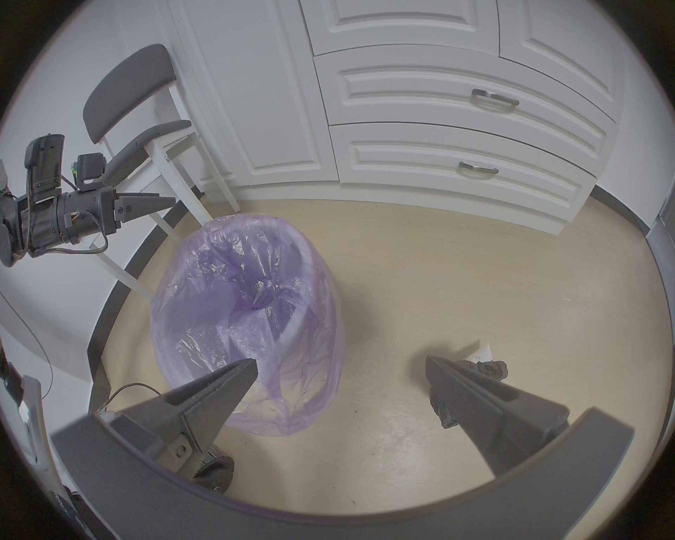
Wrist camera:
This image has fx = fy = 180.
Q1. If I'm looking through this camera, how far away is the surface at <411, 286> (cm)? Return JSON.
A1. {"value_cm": 40.5}

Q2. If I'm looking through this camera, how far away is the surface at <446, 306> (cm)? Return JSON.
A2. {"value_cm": 36.2}

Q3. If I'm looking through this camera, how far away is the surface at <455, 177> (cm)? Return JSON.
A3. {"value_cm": 40.7}

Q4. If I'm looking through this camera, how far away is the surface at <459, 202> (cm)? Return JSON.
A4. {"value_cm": 47.5}

